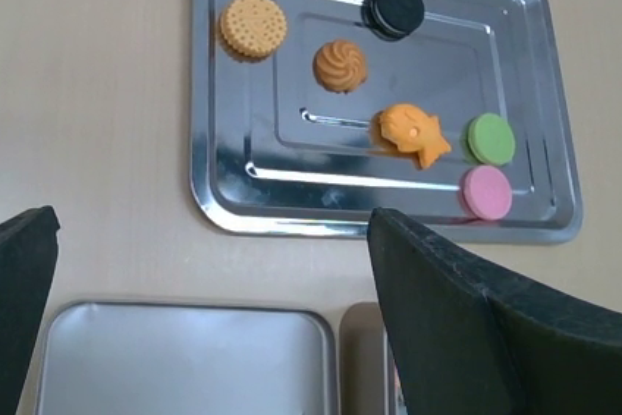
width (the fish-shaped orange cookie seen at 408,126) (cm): 4
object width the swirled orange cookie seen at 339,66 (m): 0.04
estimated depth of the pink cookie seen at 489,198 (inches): 18
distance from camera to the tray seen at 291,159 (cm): 41
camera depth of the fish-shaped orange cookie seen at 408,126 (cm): 43
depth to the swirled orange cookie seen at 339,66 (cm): 43
